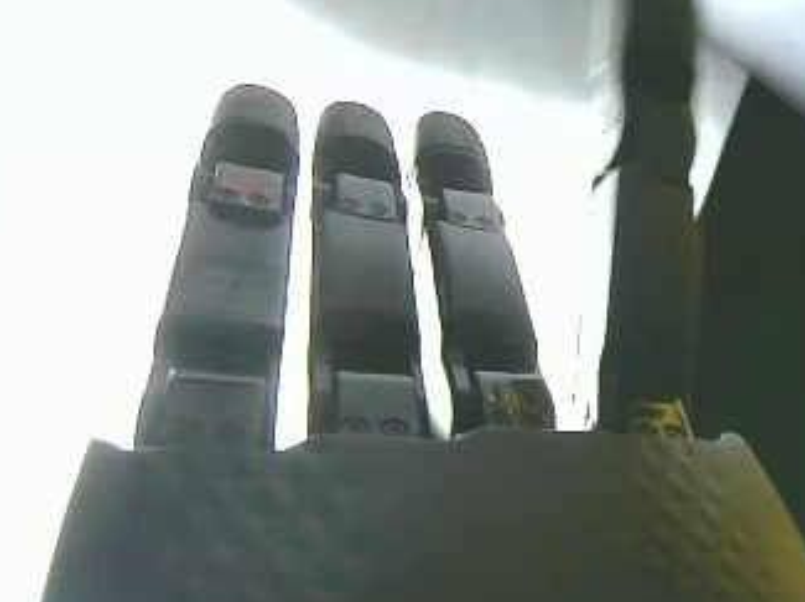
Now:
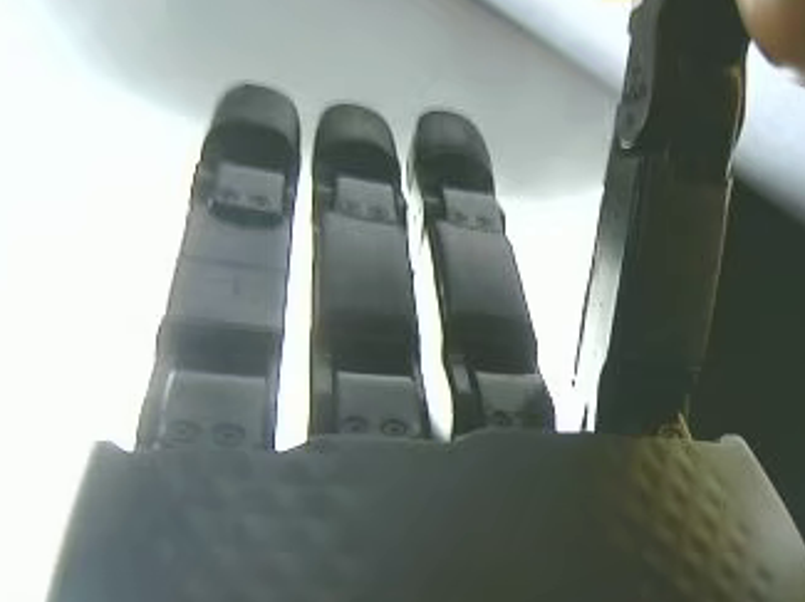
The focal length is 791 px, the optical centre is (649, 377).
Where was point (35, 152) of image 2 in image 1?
[217, 35]
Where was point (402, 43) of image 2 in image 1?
out of view
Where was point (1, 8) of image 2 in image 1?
out of view
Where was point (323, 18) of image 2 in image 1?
out of view
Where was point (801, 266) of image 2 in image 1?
out of view
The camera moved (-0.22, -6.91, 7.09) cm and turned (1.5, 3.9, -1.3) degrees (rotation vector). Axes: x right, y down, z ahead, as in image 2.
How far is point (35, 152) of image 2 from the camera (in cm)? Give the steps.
Same point in image 1: (217, 35)
Lens distortion: too large to triangulate
Depth ≈ 25.3 cm
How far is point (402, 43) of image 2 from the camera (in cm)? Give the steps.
Same point in image 1: out of view, so can't triangulate
Depth ≈ 34.6 cm
